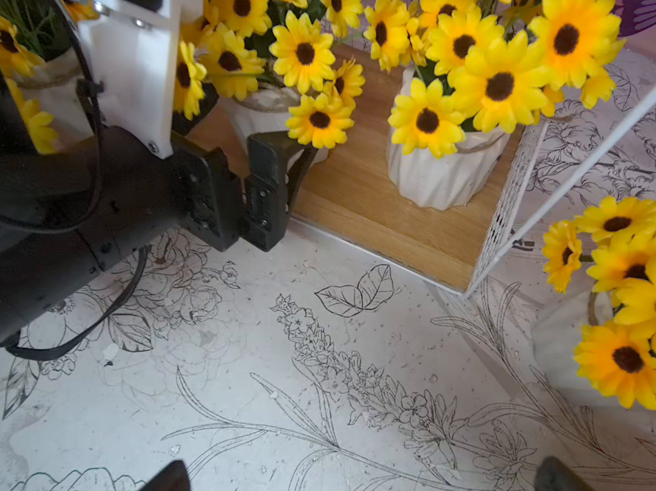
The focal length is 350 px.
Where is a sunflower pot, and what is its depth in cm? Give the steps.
Pixel: (439, 182)
Endpoints: (388, 167), (492, 169)
Size in the image = sqrt((492 - 388)^2 + (169 - 167)^2) = 104 px
Actual size: about 8.2 cm
Depth = focal length * actual size / size in the image = 350 * 8.2 / 104 = 27.6 cm
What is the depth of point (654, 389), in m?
0.15
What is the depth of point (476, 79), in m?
0.15
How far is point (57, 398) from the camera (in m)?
0.26
